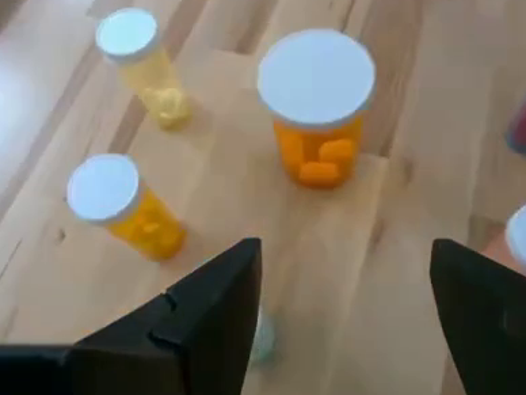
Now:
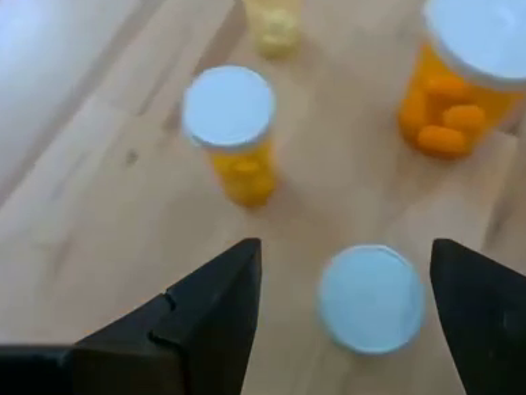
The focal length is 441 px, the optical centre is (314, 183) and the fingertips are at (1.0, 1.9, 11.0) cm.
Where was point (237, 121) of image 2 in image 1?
[112, 198]
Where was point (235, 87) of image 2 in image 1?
[106, 172]
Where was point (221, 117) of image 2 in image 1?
[100, 197]
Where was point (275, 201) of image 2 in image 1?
[184, 251]
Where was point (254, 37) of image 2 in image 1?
[153, 114]
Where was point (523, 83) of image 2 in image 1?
[340, 123]
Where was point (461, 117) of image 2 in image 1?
[331, 151]
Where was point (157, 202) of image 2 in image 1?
[85, 271]
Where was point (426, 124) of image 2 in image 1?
[304, 162]
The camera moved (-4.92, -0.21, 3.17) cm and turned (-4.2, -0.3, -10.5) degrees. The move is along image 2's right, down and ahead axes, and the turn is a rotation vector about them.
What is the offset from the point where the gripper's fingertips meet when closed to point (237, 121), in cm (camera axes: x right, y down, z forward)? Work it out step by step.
In image 1: (112, 198)
Lens distortion: small
Corrected for the turn = (112, 198) rotated by (4.2, 0.3, 10.5) degrees = (118, 129)
Parallax in x = 118 - 237 = -119 px
Pixels from centre = 118 - 314 = -196 px
Depth = (focal length · move right - pixels from centre · move ahead) / parallax = (441 · (-4.92) - (-196) · 3.17) / (-119) = (-2169.72 - (-621.32)) / (-119) = -1548.4 / (-119) = 13.0 cm
Right of the camera = (x - centre x) · depth / focal length = (237 - 314) · 13.0 / 441 = -2.3 cm
Down from the camera = (y - centre y) · depth / focal length = (121 - 183) · 13.0 / 441 = -1.8 cm
From the fingertips = (right, down, depth) - fingertips = (-2.3, -1.8, 13.0) - (1.0, 1.9, 11.0) = (-3.3, -3.7, 2.0) cm
Between the fingers? no
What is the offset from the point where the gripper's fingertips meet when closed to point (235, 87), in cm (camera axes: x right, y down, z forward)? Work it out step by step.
In image 1: (106, 172)
Lens distortion: small
Corrected for the turn = (106, 172) rotated by (4.2, 0.3, 10.5) degrees = (116, 102)
Parallax in x = 116 - 235 = -119 px
Pixels from centre = 116 - 314 = -198 px
Depth = (focal length · move right - pixels from centre · move ahead) / parallax = (441 · (-4.92) - (-198) · 3.17) / (-119) = (-2169.72 - (-627.66)) / (-119) = -1542.06 / (-119) = 13.0 cm
Right of the camera = (x - centre x) · depth / focal length = (235 - 314) · 13.0 / 441 = -2.3 cm
Down from the camera = (y - centre y) · depth / focal length = (87 - 183) · 13.0 / 441 = -2.8 cm
From the fingertips = (right, down, depth) - fingertips = (-2.3, -2.8, 13.0) - (1.0, 1.9, 11.0) = (-3.3, -4.7, 2.0) cm
Between the fingers? no
